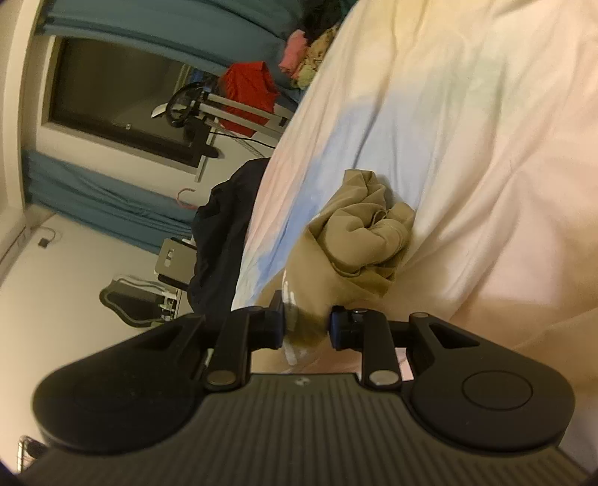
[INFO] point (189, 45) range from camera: 113.9 cm
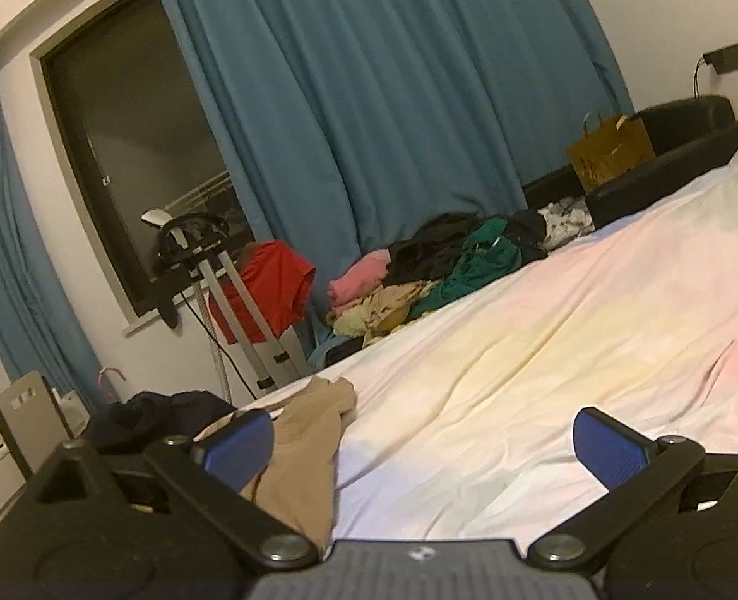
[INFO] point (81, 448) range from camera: 7.9 cm
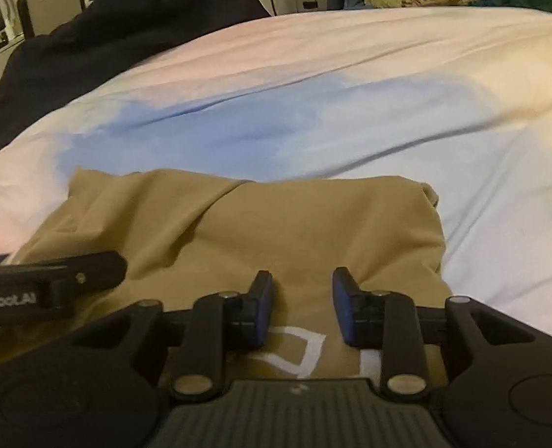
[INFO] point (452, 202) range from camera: 19.7 cm
